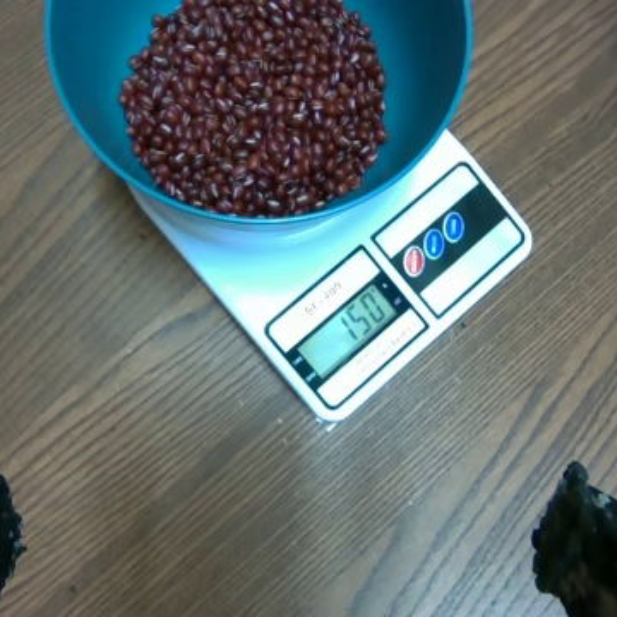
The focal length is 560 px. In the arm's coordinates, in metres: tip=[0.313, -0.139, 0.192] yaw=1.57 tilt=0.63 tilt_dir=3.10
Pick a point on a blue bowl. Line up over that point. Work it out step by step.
Blue bowl: at (431, 129)
Where the gripper would land: (276, 442)
Offset right in the image ~ 0.060 m
Offset up in the image ~ 0.129 m
Image right, in the arm's axes = (cos(yaw), sin(yaw)) = (cos(1.57), sin(1.57)) = (0.001, 1.000)
Image up, in the arm's axes = (-sin(yaw), cos(yaw)) = (-1.000, 0.001)
Move = offset right * image right + offset up * image up = 0.060 * (0.001, 1.000) + 0.129 * (-1.000, 0.001) = (-0.129, 0.060) m
Goal = tip + move = (0.313, -0.139) + (-0.129, 0.060) = (0.184, -0.079) m
Length of the move = sqrt((-0.129)**2 + 0.060**2) = 0.142 m
Already lined up (within 0.02 m)? 0.142 >= 0.02, so no
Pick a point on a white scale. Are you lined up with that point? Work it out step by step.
White scale: at (472, 228)
Where the gripper would land: (276, 442)
Offset right in the image ~ 0.103 m
Offset up in the image ~ 0.112 m
Image right, in the arm's axes = (cos(yaw), sin(yaw)) = (cos(1.57), sin(1.57)) = (0.001, 1.000)
Image up, in the arm's axes = (-sin(yaw), cos(yaw)) = (-1.000, 0.001)
Move = offset right * image right + offset up * image up = 0.103 * (0.001, 1.000) + 0.112 * (-1.000, 0.001) = (-0.112, 0.103) m
Goal = tip + move = (0.313, -0.139) + (-0.112, 0.103) = (0.201, -0.036) m
Length of the move = sqrt((-0.112)**2 + 0.103**2) = 0.152 m
Lined up (within 0.02 m)? 0.152 >= 0.02, so no
